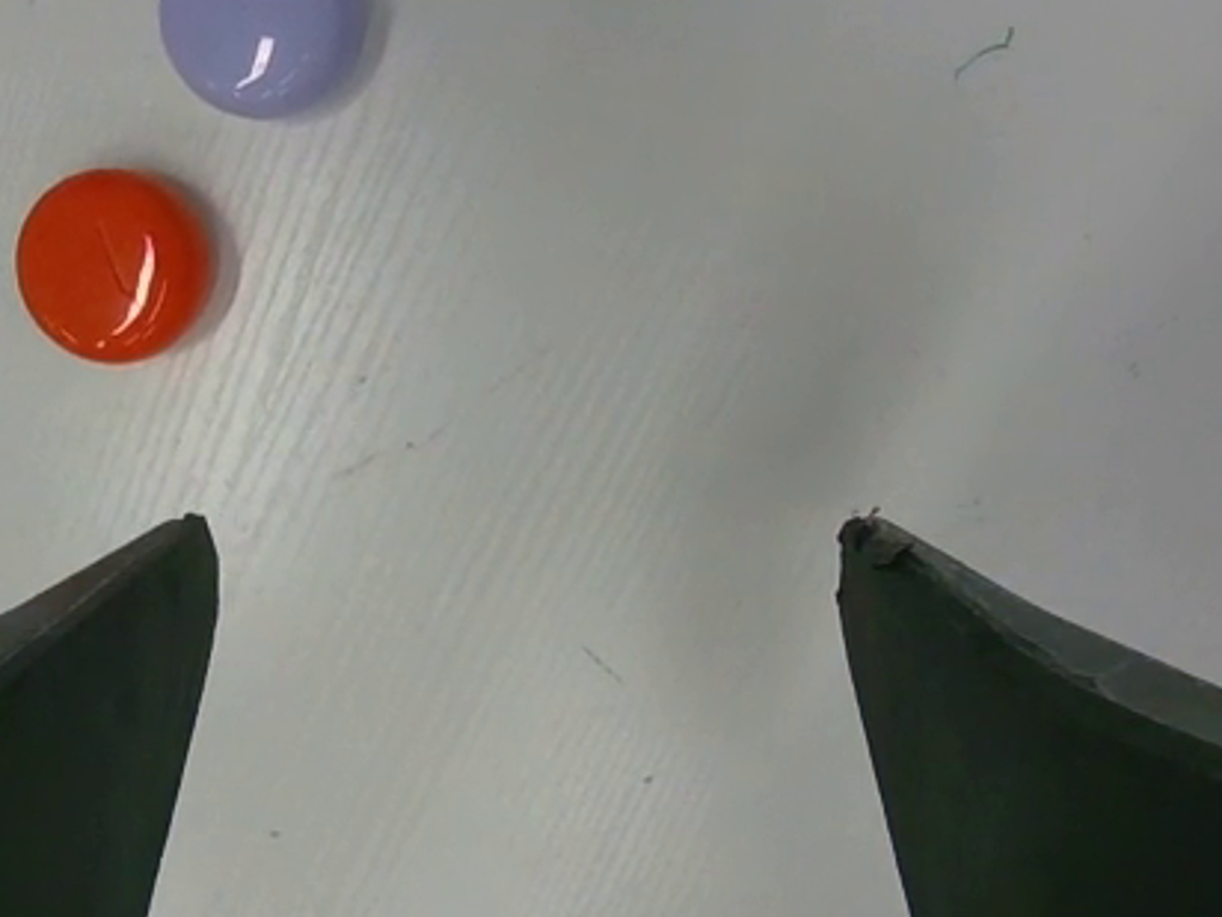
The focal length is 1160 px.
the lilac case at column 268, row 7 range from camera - 27.8 cm
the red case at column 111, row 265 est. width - 5.0 cm
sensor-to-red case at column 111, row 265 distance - 28.7 cm
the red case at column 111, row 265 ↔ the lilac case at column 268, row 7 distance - 7.4 cm
